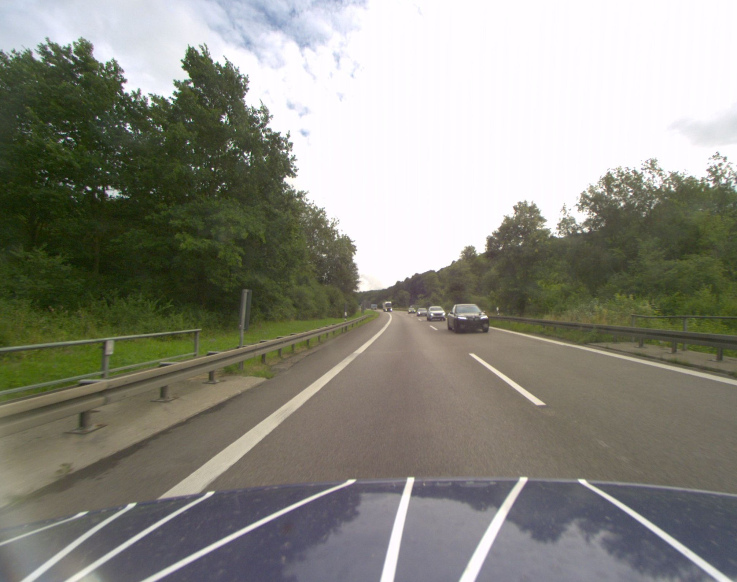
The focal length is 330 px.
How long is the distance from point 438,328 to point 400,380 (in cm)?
1851

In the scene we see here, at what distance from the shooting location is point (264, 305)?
26933mm

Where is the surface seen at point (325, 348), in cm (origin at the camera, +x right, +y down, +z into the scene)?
(-177, 256, 1499)

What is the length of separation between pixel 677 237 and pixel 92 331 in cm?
4323

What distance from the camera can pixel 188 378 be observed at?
6.11 meters

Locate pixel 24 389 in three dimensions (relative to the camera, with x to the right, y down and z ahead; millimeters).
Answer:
(-6438, 1901, 7158)

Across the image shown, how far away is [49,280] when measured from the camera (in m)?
16.0

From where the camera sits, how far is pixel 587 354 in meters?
9.85

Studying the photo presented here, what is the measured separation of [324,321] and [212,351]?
71.2ft

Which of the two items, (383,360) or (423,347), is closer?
(383,360)

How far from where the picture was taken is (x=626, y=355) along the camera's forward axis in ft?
29.6

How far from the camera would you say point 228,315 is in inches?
922

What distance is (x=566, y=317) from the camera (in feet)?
58.9

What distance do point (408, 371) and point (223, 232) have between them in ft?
40.0

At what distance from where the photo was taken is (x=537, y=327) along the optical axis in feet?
56.2

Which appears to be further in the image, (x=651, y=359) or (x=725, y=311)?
(x=725, y=311)

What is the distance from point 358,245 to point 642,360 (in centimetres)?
7360

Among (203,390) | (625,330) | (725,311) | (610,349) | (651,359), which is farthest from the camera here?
(725,311)

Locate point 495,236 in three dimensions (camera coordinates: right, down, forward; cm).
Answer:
(1329, -559, 3338)

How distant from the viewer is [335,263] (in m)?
64.9

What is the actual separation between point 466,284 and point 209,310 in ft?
145

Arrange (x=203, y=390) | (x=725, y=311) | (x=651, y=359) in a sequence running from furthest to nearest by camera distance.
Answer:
(x=725, y=311)
(x=651, y=359)
(x=203, y=390)

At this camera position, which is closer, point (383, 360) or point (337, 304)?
point (383, 360)
